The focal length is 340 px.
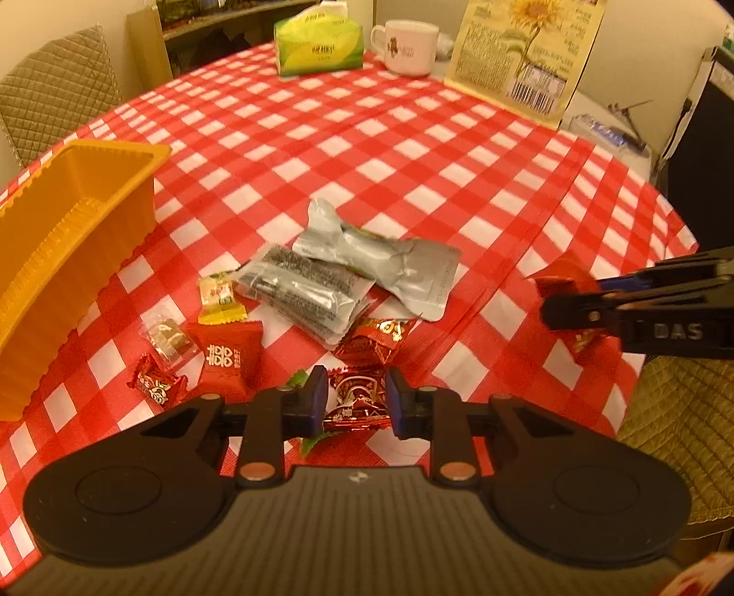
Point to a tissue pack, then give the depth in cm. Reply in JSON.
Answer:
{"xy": [318, 44], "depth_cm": 41.6}

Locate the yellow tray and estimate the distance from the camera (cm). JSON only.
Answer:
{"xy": [69, 256], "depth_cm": 15.8}

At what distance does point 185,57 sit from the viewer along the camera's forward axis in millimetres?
1001

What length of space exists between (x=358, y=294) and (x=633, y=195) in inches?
15.00

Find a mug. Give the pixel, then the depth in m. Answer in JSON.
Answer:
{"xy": [406, 46], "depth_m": 0.413}

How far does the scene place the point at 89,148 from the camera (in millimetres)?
245

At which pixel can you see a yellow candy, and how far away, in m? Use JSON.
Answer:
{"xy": [220, 300], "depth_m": 0.209}

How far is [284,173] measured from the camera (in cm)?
29.7

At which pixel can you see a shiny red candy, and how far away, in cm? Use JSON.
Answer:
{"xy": [355, 396], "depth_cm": 17.1}

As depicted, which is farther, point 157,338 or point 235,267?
point 235,267

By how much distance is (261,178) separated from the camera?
0.960 feet

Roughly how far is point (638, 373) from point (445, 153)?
0.277 m

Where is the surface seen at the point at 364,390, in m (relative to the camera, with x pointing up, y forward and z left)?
(-0.052, 0.174, -0.003)

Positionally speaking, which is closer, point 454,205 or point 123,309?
point 123,309

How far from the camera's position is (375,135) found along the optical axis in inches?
13.42

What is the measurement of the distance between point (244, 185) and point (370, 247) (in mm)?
145

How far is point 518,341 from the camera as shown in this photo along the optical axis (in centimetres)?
20.5

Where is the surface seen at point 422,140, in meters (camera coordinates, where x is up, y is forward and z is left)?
(0.162, 0.340, -0.068)

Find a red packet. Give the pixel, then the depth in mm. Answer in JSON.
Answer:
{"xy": [229, 361], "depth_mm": 169}

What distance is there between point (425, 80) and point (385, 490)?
548mm

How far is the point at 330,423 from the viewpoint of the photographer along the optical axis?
159 millimetres

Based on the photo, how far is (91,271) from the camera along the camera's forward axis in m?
0.196

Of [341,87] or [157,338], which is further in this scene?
[341,87]
